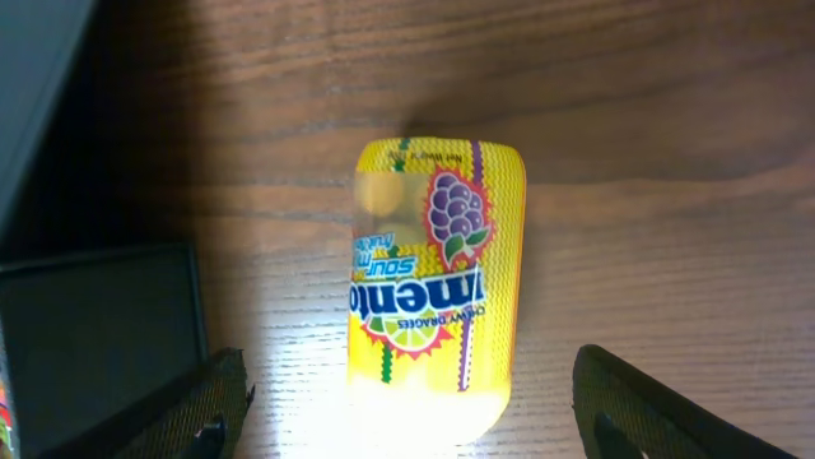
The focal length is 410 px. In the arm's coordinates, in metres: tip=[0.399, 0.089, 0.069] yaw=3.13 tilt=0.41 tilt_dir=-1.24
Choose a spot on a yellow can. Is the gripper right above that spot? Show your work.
Yellow can: pixel (439, 189)
Going straight down, the gripper lands at: (415, 347)
Gap right in the image ~ 0.006 m
Gap up in the image ~ 0.044 m
Image right, in the arm's axes = (cos(yaw), sin(yaw)) = (cos(3.13), sin(3.13)) = (-1.000, 0.012)
Image up, in the arm's axes = (-sin(yaw), cos(yaw)) = (-0.012, -1.000)
Move = gap right * image right + gap up * image up = 0.006 * (-1.000, 0.012) + 0.044 * (-0.012, -1.000) = (-0.007, -0.044) m
Target = tip + move = (0.399, 0.089) + (-0.007, -0.044) = (0.392, 0.045) m
Distance to move = sqrt((-0.007)**2 + (-0.044)**2) = 0.045 m
Lined up (within 0.02 m)? 0.045 >= 0.02, so no
